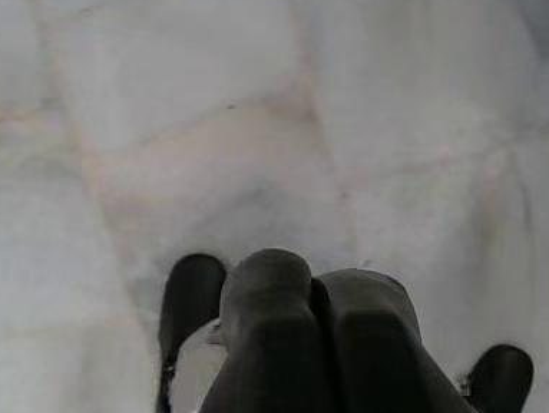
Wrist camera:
Estimate how far point (15, 320) lies from the pale marble floor at (23, 131) in the physical scene. Roughly is fine.
approx. 19 cm
At what distance from the camera does the pale marble floor at (23, 131) appear? Roughly is fine.
approx. 60 cm
Judge whether point (142, 331) lies more than 30 cm away from the camera. (Y/N)
Y
distance camera point (468, 128)
Roughly is fine.
approx. 66 cm
